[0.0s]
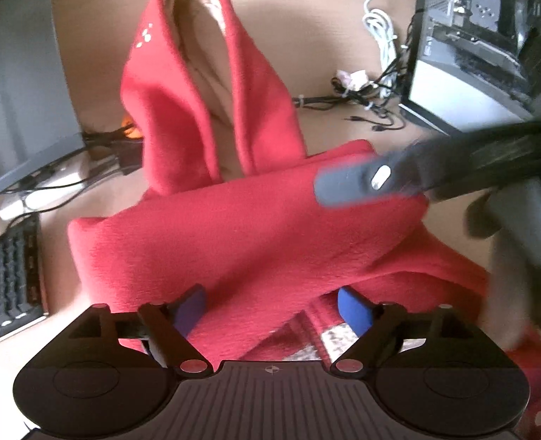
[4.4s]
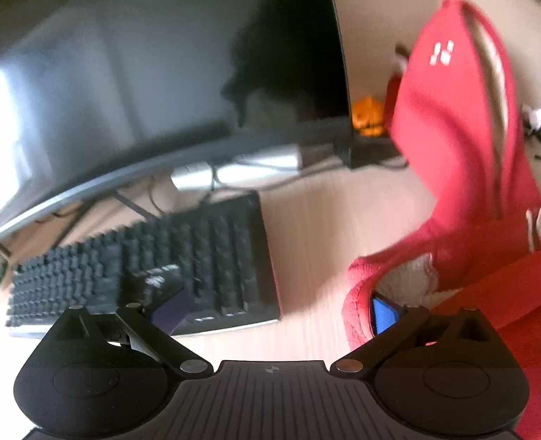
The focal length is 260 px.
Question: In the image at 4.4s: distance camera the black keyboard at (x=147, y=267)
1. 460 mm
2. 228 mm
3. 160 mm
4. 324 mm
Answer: 2.

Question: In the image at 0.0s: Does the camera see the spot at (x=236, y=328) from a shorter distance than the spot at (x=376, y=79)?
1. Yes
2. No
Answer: 1.

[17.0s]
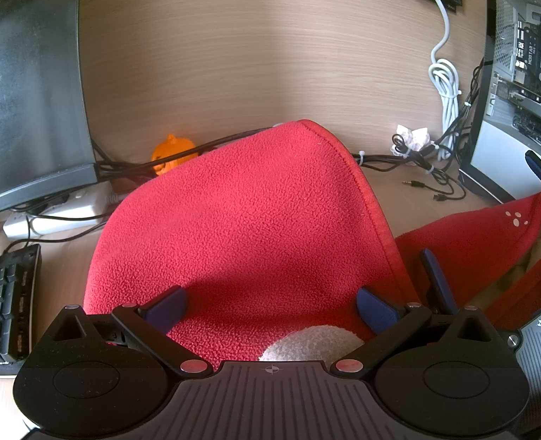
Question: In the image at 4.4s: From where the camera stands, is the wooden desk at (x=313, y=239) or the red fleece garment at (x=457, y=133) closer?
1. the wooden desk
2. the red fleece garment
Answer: 2.

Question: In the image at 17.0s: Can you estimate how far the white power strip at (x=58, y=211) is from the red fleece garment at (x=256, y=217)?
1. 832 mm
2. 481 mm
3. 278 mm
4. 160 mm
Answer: 3.

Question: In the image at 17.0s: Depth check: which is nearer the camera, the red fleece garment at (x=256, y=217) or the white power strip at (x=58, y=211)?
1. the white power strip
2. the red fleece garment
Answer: 2.

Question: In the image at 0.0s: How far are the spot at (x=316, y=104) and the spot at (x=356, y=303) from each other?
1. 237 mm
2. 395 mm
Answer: 2.

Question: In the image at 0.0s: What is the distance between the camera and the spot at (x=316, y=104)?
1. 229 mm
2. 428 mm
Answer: 2.

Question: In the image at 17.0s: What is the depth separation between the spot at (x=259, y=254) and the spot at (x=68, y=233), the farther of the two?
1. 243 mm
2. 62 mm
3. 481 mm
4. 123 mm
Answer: 4.

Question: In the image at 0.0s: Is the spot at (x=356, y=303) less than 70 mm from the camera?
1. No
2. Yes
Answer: 1.

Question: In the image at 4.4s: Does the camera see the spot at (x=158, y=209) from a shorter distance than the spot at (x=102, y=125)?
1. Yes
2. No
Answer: 2.

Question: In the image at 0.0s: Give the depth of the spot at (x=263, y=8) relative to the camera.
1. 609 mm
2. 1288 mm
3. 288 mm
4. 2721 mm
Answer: 3.

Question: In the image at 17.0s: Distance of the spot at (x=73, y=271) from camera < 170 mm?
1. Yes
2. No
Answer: 2.

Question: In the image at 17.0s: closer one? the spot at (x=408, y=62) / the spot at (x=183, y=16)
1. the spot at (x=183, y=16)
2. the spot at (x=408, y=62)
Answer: 1.

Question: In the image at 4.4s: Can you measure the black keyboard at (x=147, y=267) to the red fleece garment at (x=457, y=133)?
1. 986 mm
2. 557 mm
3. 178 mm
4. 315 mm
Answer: 4.

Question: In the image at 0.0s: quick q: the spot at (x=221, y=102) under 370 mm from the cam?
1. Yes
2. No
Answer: 1.

